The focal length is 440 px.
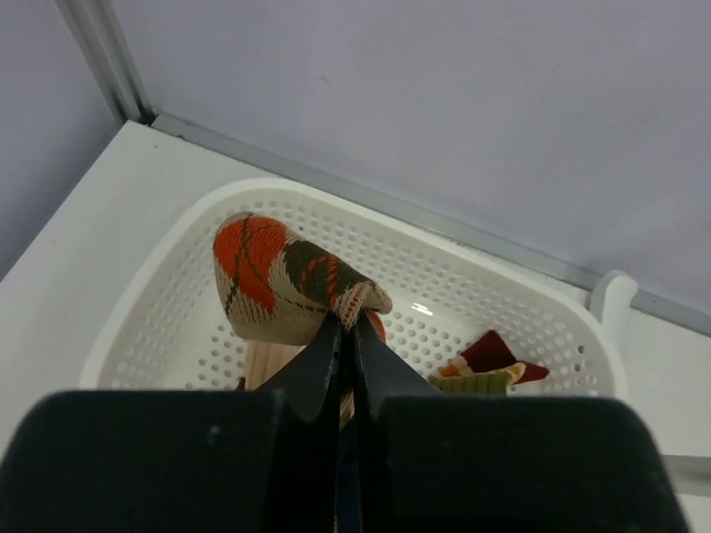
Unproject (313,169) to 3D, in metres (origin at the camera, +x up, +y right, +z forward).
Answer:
(0.108, -0.046, 0.471)

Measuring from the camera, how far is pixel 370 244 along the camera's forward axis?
14.62 inches

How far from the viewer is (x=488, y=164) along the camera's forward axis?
38.7 centimetres

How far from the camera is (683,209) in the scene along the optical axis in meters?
0.359

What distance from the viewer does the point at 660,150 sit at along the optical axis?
0.319 m

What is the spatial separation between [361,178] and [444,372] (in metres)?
0.216

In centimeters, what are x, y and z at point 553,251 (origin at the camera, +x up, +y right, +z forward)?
(1.9, 21.0, 46.3)

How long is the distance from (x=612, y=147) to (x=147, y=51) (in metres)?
0.413

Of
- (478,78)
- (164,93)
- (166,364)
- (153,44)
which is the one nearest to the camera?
(478,78)

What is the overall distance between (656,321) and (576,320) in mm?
171

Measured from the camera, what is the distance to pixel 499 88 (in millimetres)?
319

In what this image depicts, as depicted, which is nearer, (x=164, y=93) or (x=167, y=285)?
(x=167, y=285)

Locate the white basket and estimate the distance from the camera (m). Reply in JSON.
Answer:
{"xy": [144, 322], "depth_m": 0.311}

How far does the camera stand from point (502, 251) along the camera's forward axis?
18.20 inches

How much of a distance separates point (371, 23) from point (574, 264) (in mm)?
323

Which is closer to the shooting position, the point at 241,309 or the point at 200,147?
the point at 241,309

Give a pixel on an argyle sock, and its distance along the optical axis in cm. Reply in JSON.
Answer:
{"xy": [278, 278], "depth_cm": 14.6}

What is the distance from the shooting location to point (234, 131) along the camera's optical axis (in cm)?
46.1

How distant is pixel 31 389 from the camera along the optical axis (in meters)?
0.339
